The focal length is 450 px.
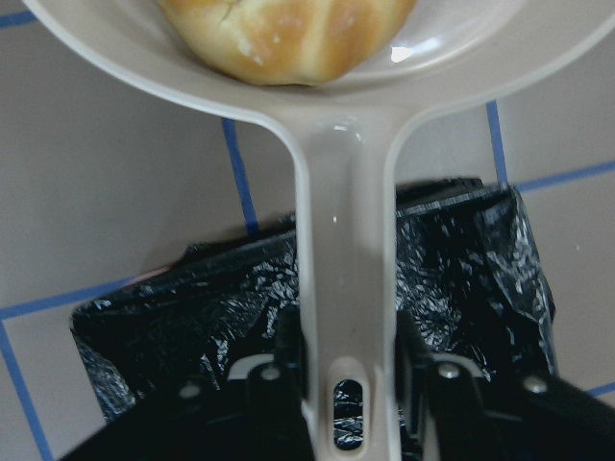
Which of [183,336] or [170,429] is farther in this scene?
[183,336]

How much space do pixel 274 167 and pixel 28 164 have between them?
0.675 feet

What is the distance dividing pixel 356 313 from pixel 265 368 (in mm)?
47

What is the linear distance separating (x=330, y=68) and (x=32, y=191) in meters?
0.319

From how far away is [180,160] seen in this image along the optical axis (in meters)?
0.388

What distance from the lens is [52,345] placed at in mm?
391

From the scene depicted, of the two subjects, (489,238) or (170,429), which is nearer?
(170,429)

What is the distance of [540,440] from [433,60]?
0.156 metres

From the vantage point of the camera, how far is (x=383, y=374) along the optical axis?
0.145 m

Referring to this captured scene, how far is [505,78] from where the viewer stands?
15.4 cm

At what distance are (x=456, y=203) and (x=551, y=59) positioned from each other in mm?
189

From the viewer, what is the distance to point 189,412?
99 millimetres

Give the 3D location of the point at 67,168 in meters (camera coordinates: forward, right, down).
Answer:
(0.378, -0.209, -0.051)

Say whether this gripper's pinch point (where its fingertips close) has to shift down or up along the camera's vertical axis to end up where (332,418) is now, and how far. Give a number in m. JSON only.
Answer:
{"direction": "down", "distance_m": 0.027}

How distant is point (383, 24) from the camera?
17.4 cm

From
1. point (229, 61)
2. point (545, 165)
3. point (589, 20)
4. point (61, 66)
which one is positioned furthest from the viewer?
point (545, 165)

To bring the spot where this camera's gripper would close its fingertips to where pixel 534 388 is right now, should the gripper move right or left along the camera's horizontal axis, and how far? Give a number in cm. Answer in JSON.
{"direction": "right", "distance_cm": 3.9}

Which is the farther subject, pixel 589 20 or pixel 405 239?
pixel 405 239

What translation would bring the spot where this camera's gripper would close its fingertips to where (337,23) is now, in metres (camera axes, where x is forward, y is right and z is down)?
(0.009, -0.003, -0.116)

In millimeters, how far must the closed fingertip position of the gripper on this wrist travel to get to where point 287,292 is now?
178

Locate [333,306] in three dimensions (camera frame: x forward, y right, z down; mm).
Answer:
(154, 6, 27)

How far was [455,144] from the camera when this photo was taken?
0.401m

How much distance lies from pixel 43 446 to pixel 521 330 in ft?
1.397

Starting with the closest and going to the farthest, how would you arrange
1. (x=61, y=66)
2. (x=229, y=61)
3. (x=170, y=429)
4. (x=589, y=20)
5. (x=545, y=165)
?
1. (x=170, y=429)
2. (x=589, y=20)
3. (x=229, y=61)
4. (x=61, y=66)
5. (x=545, y=165)

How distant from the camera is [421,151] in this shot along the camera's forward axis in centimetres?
39.6

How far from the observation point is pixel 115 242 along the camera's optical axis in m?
0.391

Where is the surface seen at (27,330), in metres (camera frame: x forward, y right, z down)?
(0.388, -0.249, 0.088)
